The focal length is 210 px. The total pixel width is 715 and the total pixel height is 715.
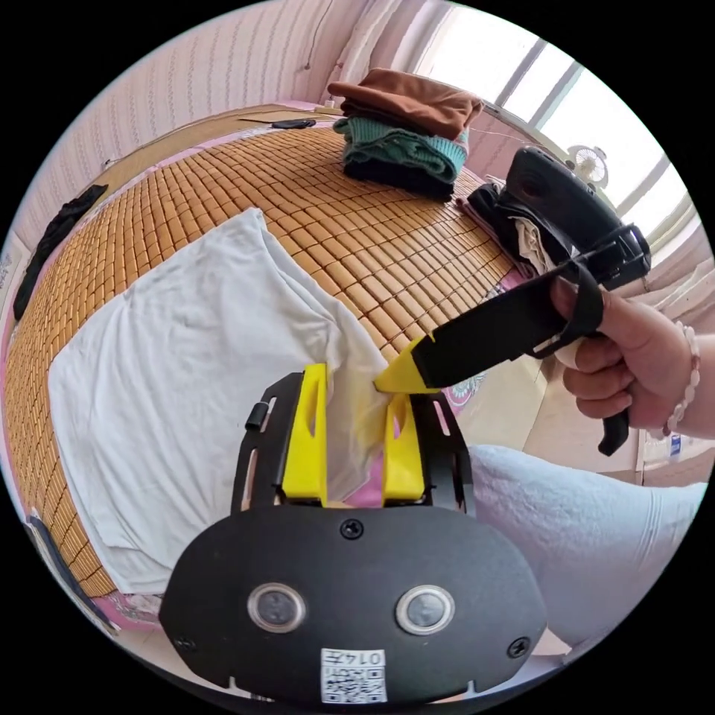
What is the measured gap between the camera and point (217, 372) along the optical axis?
0.181 meters

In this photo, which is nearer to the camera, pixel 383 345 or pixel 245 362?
pixel 245 362

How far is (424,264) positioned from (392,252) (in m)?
0.054

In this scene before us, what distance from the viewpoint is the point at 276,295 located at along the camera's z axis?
21.2cm

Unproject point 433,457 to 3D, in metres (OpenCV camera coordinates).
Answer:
(0.027, 0.034, 0.071)

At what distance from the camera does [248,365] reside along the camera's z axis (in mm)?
189

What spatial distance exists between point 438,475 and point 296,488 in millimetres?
48

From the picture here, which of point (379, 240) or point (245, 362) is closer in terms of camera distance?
point (245, 362)

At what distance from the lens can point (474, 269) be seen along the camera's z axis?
32.9cm

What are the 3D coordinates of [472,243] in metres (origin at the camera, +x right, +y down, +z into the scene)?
(0.237, -0.253, 0.360)

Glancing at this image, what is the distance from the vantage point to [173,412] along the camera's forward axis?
0.159 meters

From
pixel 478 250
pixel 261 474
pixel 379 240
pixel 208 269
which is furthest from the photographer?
pixel 478 250

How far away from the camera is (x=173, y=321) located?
185 mm

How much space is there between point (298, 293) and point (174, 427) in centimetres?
19.3

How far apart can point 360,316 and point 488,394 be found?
39.12 inches

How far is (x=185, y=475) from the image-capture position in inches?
5.66

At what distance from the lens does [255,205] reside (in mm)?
271

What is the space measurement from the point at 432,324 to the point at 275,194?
35.7 cm

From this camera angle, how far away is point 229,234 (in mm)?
224

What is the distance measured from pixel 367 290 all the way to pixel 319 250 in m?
0.089

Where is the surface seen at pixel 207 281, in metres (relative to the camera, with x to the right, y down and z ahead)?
(-0.185, -0.102, 0.204)

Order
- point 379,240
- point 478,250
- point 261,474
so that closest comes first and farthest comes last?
point 261,474
point 379,240
point 478,250

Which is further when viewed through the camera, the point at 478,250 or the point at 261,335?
the point at 478,250
